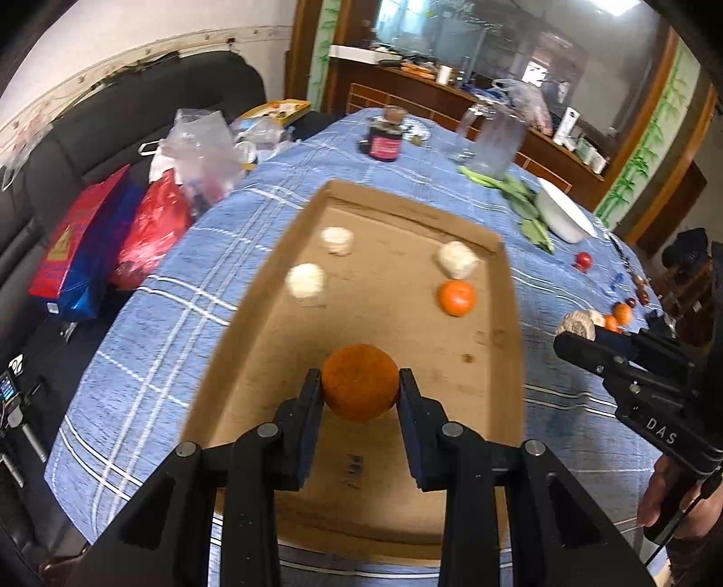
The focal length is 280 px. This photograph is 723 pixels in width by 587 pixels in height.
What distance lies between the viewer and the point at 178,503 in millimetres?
42

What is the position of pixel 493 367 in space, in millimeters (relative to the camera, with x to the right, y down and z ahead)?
(116, 56, 219)

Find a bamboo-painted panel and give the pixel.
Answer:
(642, 149)

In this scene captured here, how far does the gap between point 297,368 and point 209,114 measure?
0.777 m

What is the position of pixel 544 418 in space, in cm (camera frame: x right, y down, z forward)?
(17.1, 10.7, 20.0)

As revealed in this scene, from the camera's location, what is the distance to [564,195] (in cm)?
41.7

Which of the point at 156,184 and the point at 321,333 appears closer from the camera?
the point at 321,333

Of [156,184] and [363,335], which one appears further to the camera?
[156,184]

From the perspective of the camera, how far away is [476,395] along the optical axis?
0.665ft

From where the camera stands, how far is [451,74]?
76.5 cm

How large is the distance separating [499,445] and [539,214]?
18.74 inches

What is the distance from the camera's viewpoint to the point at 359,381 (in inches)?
4.10

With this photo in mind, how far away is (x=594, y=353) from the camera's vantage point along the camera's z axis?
0.388 ft

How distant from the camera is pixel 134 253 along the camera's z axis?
1.459 feet

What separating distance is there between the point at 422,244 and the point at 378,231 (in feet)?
0.162

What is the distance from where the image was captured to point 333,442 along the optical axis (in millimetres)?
164

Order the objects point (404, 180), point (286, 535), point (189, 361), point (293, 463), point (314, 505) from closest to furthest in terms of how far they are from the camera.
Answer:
point (293, 463)
point (286, 535)
point (314, 505)
point (189, 361)
point (404, 180)

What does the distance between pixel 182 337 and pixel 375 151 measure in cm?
37.0
